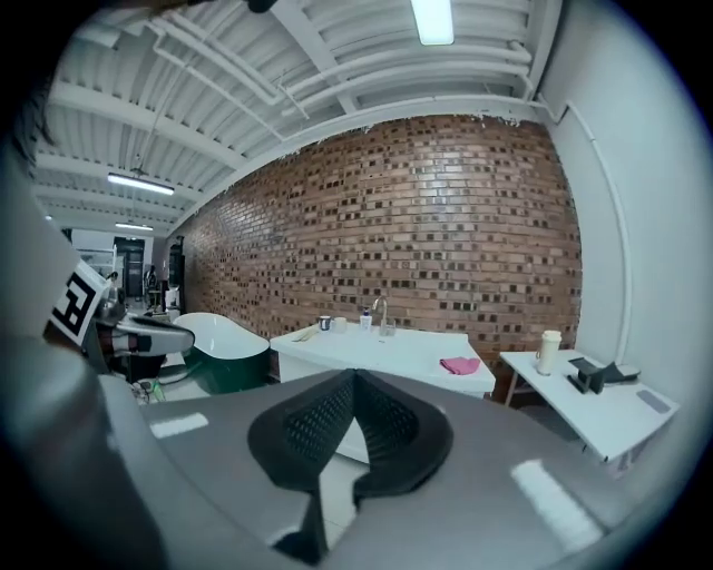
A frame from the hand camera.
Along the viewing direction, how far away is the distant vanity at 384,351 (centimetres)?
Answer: 81.0
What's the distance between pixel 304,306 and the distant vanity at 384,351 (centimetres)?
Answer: 79.0
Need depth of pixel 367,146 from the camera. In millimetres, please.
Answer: 1127
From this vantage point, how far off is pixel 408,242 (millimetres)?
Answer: 1037
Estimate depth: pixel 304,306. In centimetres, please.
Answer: 132.9
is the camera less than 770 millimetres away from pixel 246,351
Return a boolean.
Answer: false
